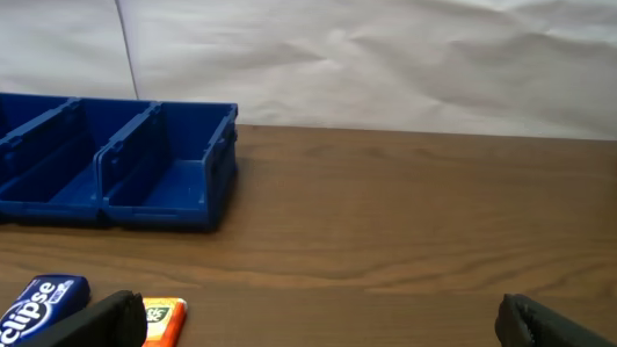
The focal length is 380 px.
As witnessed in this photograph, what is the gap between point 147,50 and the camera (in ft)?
1.775

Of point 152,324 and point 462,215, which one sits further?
point 462,215

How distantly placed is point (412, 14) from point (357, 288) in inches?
14.09

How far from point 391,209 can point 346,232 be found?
0.062m

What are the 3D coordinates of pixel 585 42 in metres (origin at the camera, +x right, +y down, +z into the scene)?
(0.363, -0.172, 0.477)

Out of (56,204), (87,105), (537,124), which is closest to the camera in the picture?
(56,204)

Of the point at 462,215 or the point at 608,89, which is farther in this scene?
the point at 608,89

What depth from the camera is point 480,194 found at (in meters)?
0.416

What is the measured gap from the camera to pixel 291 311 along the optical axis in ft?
0.933

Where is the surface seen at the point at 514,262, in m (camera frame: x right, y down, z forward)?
(0.184, 0.080, 0.327)

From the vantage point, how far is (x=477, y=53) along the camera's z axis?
49.6 centimetres

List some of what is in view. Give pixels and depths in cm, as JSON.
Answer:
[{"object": "blue pack", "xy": [31, 316], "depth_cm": 25.0}, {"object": "tray", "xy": [96, 158], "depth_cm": 32.8}, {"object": "orange box", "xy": [159, 319], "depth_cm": 26.3}]

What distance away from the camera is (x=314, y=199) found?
40.7 centimetres

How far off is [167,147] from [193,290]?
205mm

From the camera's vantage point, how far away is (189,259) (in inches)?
13.04

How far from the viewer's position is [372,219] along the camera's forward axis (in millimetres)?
377

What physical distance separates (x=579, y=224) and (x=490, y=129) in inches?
8.26

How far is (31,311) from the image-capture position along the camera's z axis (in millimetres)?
253
